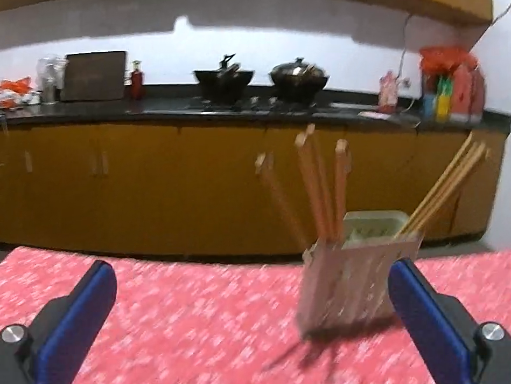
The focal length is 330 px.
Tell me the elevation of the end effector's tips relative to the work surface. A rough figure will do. 23 centimetres
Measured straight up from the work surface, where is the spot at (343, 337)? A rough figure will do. 0 centimetres
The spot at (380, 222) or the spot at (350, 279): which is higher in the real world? the spot at (380, 222)
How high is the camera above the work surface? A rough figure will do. 29 centimetres
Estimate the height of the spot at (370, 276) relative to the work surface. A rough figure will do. 9 centimetres
